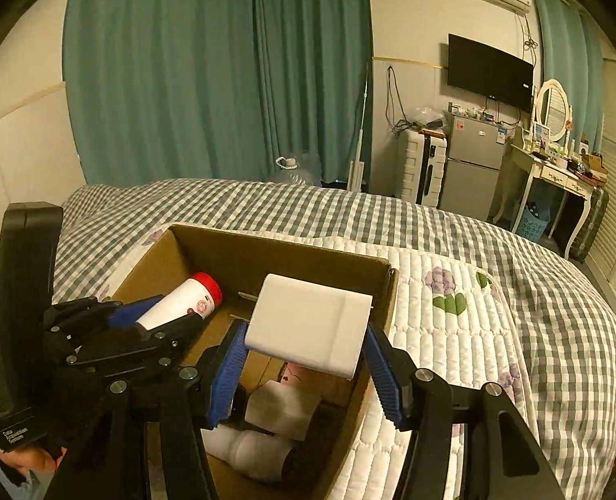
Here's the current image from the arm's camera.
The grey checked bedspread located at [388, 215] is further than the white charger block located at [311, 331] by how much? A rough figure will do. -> Around 29 cm deeper.
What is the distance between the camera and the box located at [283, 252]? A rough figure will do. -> It's 20 cm away.
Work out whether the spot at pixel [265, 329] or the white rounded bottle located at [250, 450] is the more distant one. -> The white rounded bottle located at [250, 450], by depth.
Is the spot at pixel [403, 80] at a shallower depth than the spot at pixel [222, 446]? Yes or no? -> no
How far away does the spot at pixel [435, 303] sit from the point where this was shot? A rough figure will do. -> Around 26 cm.
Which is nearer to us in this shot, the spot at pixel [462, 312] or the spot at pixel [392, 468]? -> It's the spot at pixel [392, 468].
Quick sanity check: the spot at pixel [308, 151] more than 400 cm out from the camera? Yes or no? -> no
